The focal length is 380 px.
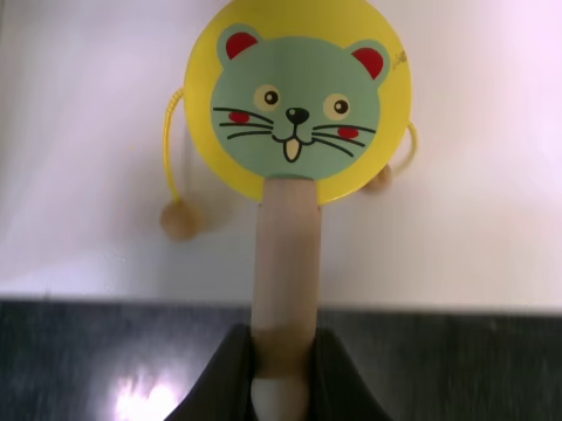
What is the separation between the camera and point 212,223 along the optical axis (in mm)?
198

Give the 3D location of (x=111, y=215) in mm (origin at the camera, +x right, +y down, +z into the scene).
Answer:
(-85, 3, 192)

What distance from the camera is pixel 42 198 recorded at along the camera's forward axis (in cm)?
18.9

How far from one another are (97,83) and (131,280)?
103 millimetres

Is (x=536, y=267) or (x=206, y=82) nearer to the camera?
(x=206, y=82)

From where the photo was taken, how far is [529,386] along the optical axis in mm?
220

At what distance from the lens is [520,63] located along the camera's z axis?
235 millimetres

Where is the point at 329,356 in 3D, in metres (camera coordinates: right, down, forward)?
(0.010, 0.031, 0.082)

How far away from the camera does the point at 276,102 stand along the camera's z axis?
0.089m

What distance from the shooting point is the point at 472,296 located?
218 mm

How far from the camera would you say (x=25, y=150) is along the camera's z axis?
0.190 meters

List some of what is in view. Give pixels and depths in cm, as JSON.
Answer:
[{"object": "white shelf", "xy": [518, 176], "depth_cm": 22.8}, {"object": "yellow rattle drum", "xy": [297, 98], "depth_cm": 8.9}]

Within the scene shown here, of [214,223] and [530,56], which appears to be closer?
[214,223]

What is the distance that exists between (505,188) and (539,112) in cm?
5.4

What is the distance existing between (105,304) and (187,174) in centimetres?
7.6

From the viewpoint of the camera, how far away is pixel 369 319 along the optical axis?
8.22 inches

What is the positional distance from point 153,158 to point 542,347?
0.807ft

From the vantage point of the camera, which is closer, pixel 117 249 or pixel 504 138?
pixel 117 249
